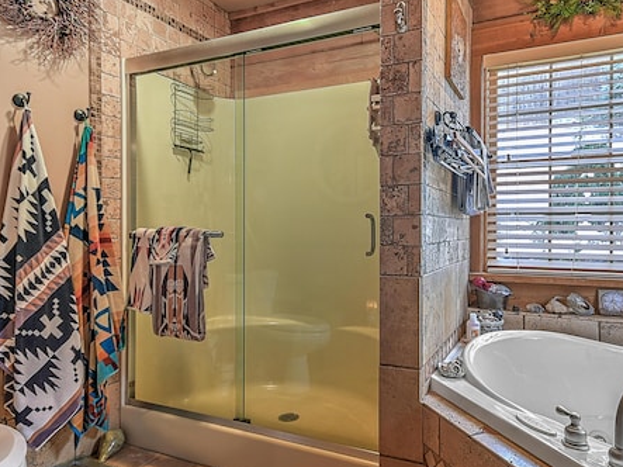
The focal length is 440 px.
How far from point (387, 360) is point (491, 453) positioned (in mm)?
481

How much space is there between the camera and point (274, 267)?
2.59 meters

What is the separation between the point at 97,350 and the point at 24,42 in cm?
149

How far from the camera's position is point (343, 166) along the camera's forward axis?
234 cm

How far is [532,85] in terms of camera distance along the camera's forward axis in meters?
2.29

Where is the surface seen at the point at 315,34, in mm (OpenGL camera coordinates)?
(24, 897, -1985)

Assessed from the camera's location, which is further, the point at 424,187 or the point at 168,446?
the point at 168,446

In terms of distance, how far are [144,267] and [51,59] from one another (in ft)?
3.57

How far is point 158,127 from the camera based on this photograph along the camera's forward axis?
2626 millimetres

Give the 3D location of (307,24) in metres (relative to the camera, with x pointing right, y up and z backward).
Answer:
(-0.01, 0.95, -2.00)

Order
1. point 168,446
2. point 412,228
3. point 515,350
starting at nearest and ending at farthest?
point 412,228 < point 515,350 < point 168,446

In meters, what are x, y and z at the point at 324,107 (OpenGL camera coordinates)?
(0.08, 0.72, -2.51)

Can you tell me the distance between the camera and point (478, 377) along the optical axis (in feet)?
5.20

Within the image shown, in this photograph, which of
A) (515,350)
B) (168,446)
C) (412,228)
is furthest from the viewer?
(168,446)

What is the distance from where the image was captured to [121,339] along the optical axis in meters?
2.47

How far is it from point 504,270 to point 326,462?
4.39 ft

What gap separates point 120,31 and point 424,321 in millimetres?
2276

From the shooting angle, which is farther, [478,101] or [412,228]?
[478,101]

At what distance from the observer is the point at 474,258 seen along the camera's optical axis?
2.44 m

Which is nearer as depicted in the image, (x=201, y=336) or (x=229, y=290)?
(x=201, y=336)

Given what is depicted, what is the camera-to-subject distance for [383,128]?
1614mm

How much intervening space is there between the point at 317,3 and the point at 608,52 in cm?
188

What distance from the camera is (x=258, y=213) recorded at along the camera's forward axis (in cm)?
257
